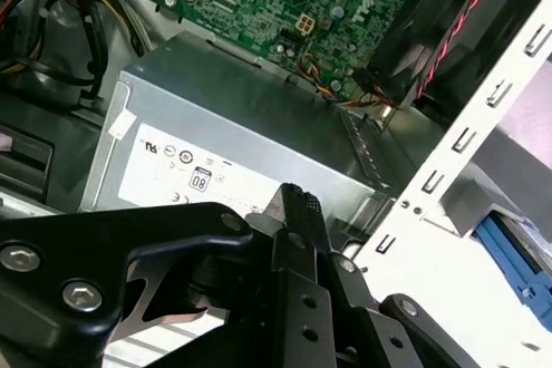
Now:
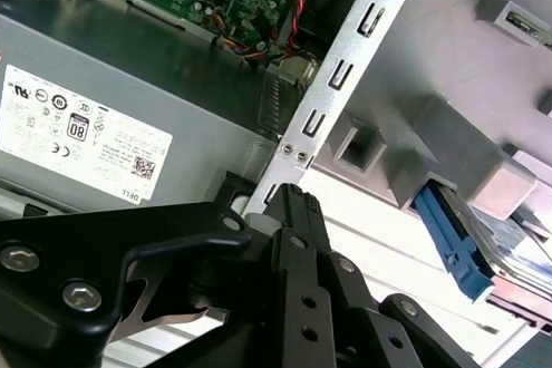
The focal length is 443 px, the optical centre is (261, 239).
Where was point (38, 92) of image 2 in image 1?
[167, 147]
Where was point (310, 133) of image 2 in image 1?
[428, 190]
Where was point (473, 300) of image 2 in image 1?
out of view
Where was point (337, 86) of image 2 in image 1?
[459, 150]
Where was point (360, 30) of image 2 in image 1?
[488, 102]
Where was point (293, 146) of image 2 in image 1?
[410, 202]
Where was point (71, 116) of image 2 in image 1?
[195, 169]
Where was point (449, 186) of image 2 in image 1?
[513, 218]
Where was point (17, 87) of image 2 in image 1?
[147, 143]
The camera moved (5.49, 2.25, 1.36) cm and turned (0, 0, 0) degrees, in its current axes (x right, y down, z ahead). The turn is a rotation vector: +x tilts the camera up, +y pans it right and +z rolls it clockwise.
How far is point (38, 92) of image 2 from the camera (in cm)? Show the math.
Match in image 1: (167, 147)
Lens distortion: small
Without the rotation = (167, 147) rotated by (0, 0, 0) degrees = (167, 147)
Shift in x = 167 − 38 = 129 px
Pixels from centre = 167 − 261 = -94 px
Depth = (focal length × move right − pixels from centre × move ahead) ÷ shift = (443 × 5.49 − (-94) × 1.36) ÷ 129 = (2432.07 − (-127.84)) ÷ 129 = 2559.91 ÷ 129 = 19.8 cm
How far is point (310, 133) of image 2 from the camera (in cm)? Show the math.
Match in image 1: (428, 190)
Lens distortion: small
Without the rotation = (428, 190) rotated by (0, 0, 0) degrees = (428, 190)
Shift in x = 428 − 310 = 118 px
Pixels from centre = 428 − 261 = 167 px
Depth = (focal length × move right − pixels from centre × move ahead) ÷ shift = (443 × 5.49 − 167 × 1.36) ÷ 118 = (2432.07 − 227.12) ÷ 118 = 2204.95 ÷ 118 = 18.7 cm
